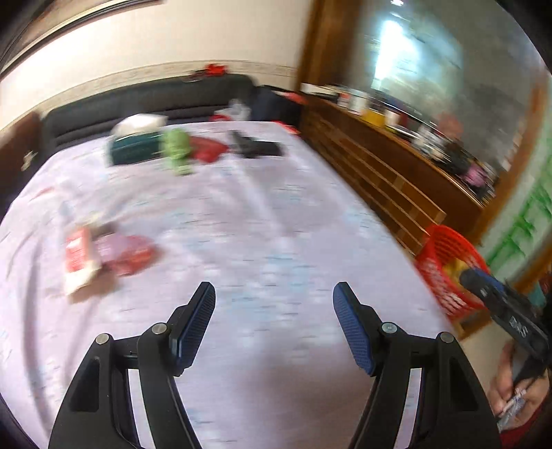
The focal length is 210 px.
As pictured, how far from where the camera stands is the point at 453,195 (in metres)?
0.487

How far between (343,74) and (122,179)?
4.487 feet

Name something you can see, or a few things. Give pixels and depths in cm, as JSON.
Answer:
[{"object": "table", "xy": [276, 248], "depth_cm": 29.1}]

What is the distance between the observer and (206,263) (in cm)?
25.4

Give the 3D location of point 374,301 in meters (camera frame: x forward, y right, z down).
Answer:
(0.249, 0.132, 0.095)

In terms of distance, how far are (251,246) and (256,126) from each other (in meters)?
0.513

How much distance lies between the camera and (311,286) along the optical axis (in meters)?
0.256

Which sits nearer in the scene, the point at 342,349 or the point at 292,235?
the point at 342,349

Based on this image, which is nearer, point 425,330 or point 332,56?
point 425,330

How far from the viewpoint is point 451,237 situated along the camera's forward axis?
35.0 centimetres

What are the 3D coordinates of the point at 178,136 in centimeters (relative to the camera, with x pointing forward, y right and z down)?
(39.1, -20.7, -20.1)

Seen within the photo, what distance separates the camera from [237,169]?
419mm

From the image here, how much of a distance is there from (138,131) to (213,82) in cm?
112.4

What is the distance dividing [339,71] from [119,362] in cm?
155.9

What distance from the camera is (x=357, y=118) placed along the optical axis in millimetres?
755

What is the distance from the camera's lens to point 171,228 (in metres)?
0.284

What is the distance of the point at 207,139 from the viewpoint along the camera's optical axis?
478mm

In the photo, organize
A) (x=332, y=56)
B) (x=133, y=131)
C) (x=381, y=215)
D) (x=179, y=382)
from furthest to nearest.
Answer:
(x=332, y=56) > (x=381, y=215) > (x=133, y=131) > (x=179, y=382)
